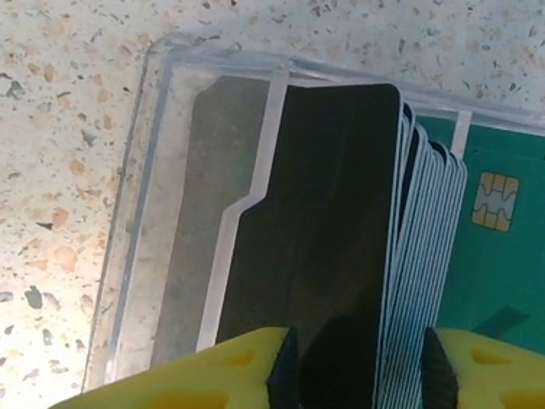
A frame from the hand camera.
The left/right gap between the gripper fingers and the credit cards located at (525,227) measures 3.1 centimeters to the right.
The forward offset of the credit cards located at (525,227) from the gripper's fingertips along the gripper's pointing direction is 2.2 centimeters.
